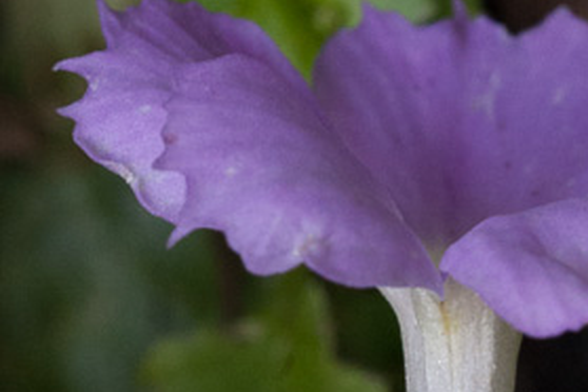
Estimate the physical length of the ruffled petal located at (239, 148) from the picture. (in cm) 1.1 centimetres
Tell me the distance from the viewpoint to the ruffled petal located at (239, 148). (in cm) 6.1 centimetres
